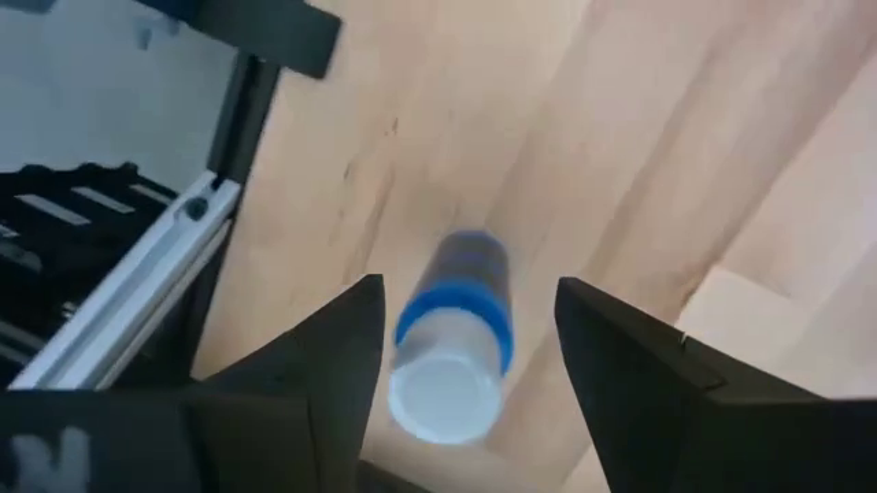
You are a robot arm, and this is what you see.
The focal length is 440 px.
Query: From the tips of the fingers, how far is it to the white cap? Give it in centimetres. Roughly is fine. Don't guess: give "skip" if it isn't shown.
Result: 2 centimetres
